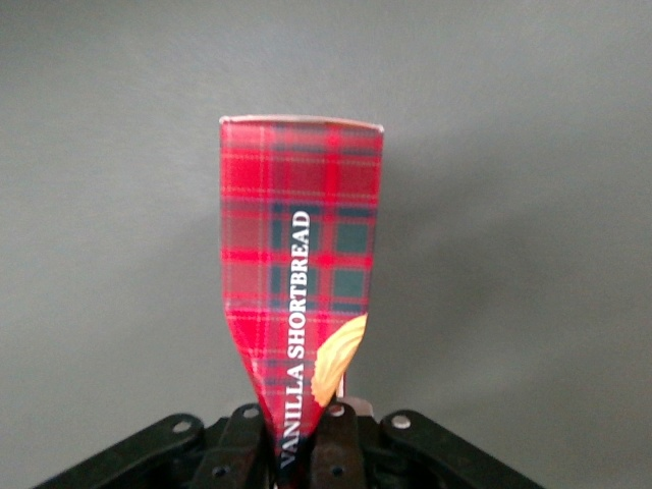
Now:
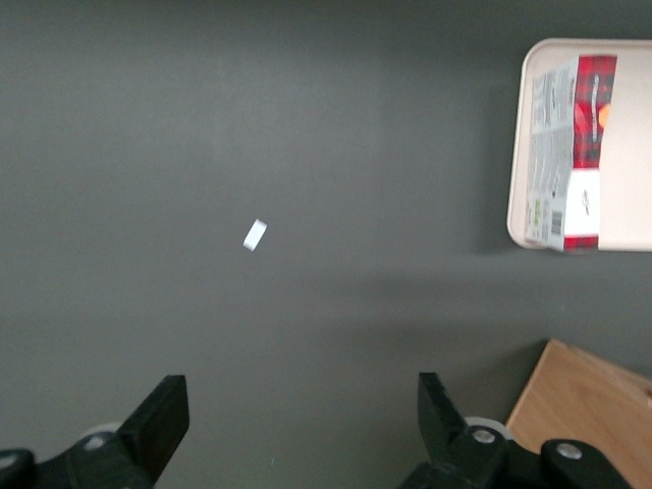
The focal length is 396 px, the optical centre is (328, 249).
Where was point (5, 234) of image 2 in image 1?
out of view
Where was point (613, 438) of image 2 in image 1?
out of view
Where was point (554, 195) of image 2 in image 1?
out of view
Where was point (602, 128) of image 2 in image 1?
out of view
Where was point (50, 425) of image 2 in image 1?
out of view
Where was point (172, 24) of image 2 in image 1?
[11, 6]
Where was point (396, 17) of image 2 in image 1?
out of view
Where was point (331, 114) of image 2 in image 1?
[370, 36]
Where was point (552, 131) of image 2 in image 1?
out of view
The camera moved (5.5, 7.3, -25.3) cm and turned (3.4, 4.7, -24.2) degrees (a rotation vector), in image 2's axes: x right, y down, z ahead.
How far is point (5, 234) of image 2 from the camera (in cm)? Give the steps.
In image 1: out of view, so can't triangulate
Depth by eye ~ 55.2 cm
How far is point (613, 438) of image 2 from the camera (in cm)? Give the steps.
In image 1: out of view, so can't triangulate
Depth by eye ~ 41.7 cm
